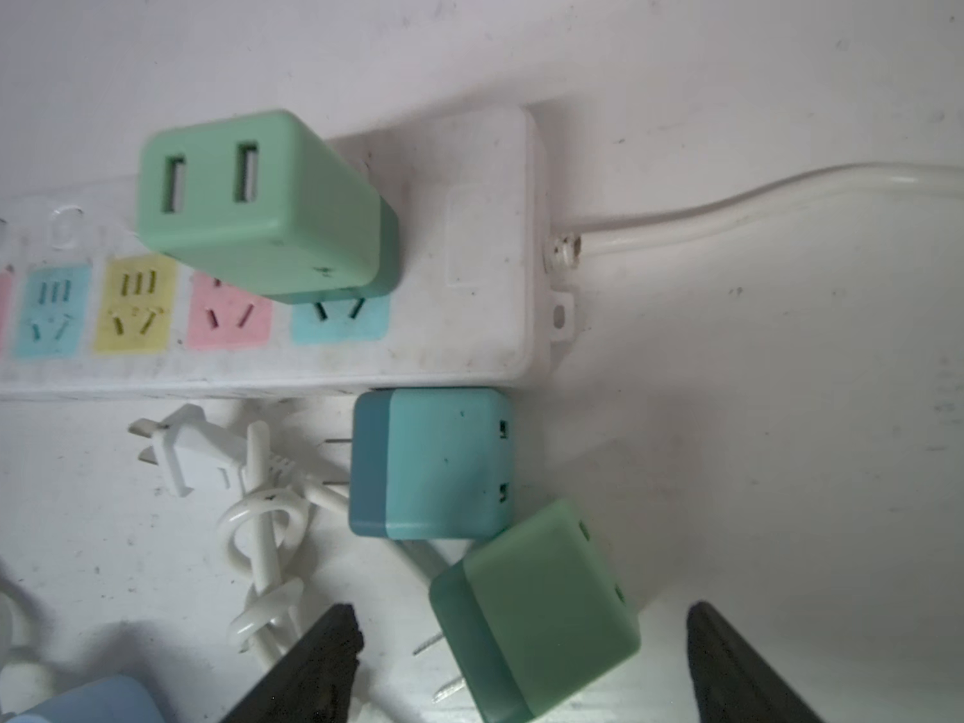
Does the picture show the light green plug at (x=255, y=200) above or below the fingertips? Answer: above
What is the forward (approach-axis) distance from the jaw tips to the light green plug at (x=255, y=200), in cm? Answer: 3.5 centimeters
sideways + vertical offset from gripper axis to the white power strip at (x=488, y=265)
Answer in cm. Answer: left by 0.8 centimeters / up by 5.9 centimeters
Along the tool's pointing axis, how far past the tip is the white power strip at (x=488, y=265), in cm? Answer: 6.2 centimeters
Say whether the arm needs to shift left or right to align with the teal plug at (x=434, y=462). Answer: left
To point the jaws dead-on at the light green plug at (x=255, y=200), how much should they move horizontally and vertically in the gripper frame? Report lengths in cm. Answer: left by 5.4 centimeters / up by 7.8 centimeters
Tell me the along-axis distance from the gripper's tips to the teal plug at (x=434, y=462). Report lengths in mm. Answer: 39 millimeters
